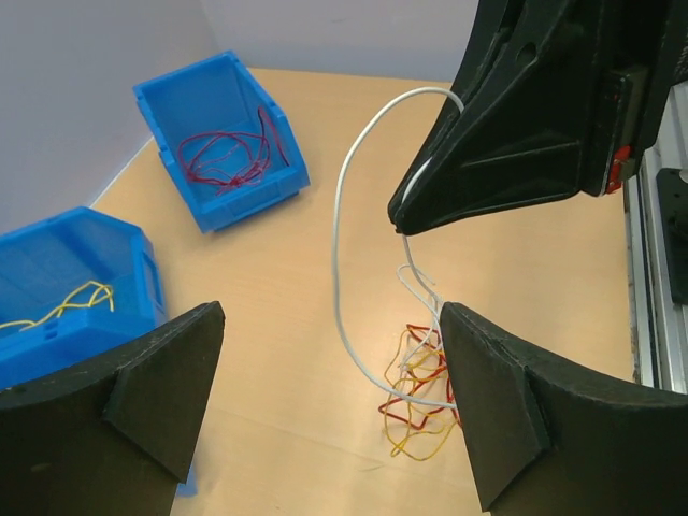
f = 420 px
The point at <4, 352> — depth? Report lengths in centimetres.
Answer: Approximately 34.7 cm.
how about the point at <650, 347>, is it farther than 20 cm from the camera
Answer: Yep
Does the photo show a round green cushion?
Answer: Nope
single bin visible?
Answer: Yep
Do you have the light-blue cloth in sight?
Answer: Nope
